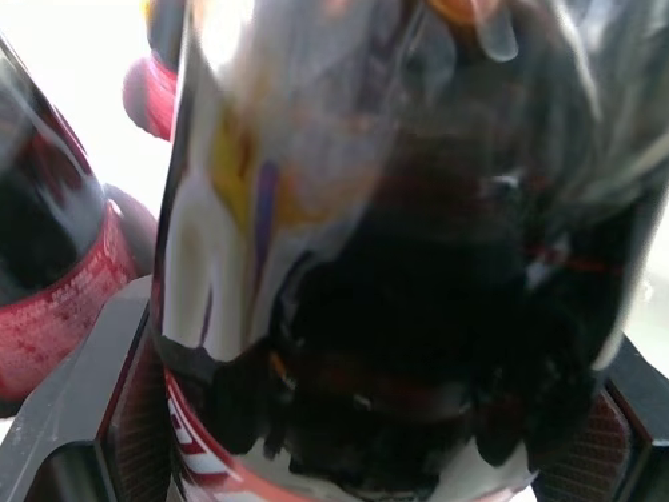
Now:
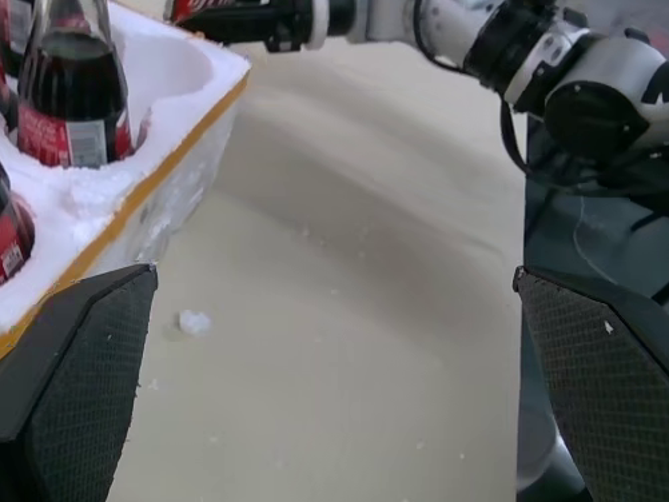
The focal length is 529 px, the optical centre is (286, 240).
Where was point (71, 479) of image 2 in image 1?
on the gripper
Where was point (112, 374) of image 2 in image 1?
on the gripper
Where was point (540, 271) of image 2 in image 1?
on the gripper
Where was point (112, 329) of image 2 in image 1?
on the gripper
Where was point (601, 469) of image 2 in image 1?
on the gripper
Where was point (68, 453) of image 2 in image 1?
on the gripper
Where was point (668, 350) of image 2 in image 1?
on the gripper
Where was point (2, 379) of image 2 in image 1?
on the gripper
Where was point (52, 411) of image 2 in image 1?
on the gripper
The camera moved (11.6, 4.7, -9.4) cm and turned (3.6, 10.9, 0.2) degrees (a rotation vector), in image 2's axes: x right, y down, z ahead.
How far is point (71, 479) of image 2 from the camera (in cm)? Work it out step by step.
In image 1: it moves with the camera, so can't triangulate
Depth by eye ≈ 6.5 cm
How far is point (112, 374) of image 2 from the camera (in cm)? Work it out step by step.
In image 1: it moves with the camera, so can't triangulate
Depth by eye ≈ 7.9 cm
